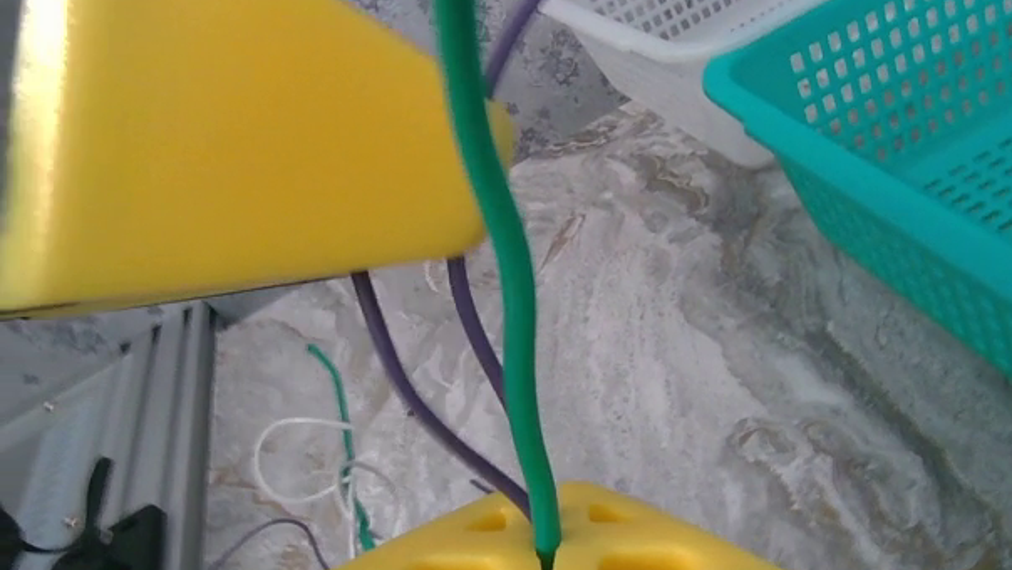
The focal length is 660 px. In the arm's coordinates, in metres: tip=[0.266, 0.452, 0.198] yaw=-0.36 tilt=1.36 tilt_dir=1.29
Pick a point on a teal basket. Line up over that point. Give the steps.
Teal basket: pixel (910, 101)
Going straight down, the gripper lands at: (545, 518)
Gap right in the image ~ 0.162 m
Gap up in the image ~ 0.266 m
Image right, in the arm's axes = (cos(yaw), sin(yaw)) = (cos(-0.36), sin(-0.36)) = (0.936, -0.352)
Image up, in the arm's axes = (-sin(yaw), cos(yaw)) = (0.352, 0.936)
Move = gap right * image right + gap up * image up = 0.162 * (0.936, -0.352) + 0.266 * (0.352, 0.936) = (0.245, 0.192) m
Goal = tip + move = (0.266, 0.452) + (0.245, 0.192) = (0.511, 0.644) m
Length of the move = sqrt(0.245**2 + 0.192**2) = 0.311 m
Lined up before the move (within 0.02 m)? 0.311 >= 0.02, so no
